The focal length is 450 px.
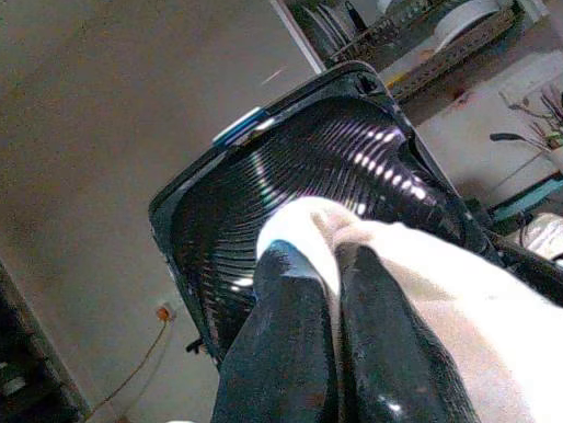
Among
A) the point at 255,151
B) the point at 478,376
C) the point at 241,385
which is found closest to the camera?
the point at 241,385

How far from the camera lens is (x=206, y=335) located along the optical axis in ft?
2.625

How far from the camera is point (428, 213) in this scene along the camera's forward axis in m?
0.623

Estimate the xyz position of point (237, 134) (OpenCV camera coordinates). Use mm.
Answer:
(-78, -135, 779)

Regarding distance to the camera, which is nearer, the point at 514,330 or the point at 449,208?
the point at 514,330

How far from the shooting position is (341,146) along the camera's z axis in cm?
71.4

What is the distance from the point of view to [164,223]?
0.857m

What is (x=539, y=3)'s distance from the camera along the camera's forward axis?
4.240 ft

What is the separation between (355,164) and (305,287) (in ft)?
2.095

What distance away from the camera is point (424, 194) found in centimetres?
63.5

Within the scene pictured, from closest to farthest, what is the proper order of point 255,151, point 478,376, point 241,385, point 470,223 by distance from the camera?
point 241,385 < point 478,376 < point 470,223 < point 255,151

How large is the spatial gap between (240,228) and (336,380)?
28.25 inches

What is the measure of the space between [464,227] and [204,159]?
0.457 metres

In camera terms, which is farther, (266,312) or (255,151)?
(255,151)

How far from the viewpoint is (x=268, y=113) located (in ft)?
2.499

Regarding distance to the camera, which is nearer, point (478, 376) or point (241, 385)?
point (241, 385)

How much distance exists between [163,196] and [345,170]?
366 mm

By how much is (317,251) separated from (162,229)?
807mm

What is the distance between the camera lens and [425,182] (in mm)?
646

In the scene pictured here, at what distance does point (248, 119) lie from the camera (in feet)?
2.537

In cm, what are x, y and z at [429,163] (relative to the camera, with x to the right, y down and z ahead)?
(22.2, -7.2, 66.4)

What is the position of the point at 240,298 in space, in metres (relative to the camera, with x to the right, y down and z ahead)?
(-0.072, 0.150, 0.768)

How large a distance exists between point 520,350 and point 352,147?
0.636 metres
